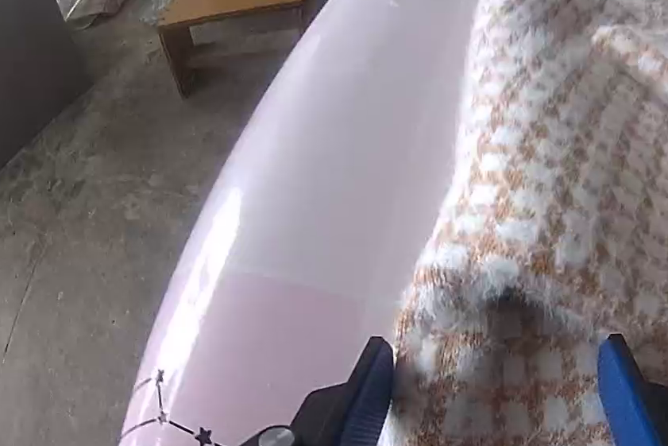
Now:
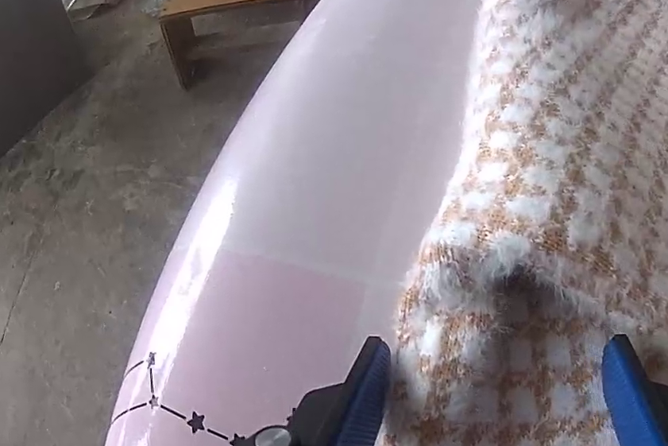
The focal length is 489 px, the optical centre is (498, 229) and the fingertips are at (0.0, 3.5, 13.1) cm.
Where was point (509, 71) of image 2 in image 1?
[500, 92]
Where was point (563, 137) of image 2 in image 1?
[552, 159]
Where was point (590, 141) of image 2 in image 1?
[579, 161]
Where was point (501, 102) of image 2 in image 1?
[492, 123]
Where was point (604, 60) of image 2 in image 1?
[593, 78]
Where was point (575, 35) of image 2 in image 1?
[565, 52]
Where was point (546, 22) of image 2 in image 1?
[536, 41]
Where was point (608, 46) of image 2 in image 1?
[598, 63]
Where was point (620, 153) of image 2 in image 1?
[608, 172]
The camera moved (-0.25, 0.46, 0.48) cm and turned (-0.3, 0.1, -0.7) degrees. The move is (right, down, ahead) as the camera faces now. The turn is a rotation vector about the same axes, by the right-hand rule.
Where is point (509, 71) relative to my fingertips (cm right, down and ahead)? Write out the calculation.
Same point in image 1: (500, 92)
Lens distortion: too large to triangulate
Depth by eye ≈ 15.8 cm
Right of the camera ≈ 0.4 cm
Down from the camera ≈ -5.3 cm
Offset = (right, down, depth) − fingertips = (0.4, -5.3, 15.8) − (0.0, 3.5, 13.1) = (0.4, -8.8, 2.7) cm
Is that point where the fingertips would close? no
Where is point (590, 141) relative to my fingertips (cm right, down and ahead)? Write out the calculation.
Same point in image 1: (579, 161)
Lens distortion: too large to triangulate
Depth by eye ≈ 14.6 cm
Right of the camera = (x − centre x) × depth / focal length = (590 − 498) × 14.6 / 489 = 2.7 cm
Down from the camera = (y − centre y) × depth / focal length = (141 − 229) × 14.6 / 489 = -2.6 cm
Offset = (right, down, depth) − fingertips = (2.7, -2.6, 14.6) − (0.0, 3.5, 13.1) = (2.7, -6.1, 1.5) cm
Is that point where the fingertips would close? no
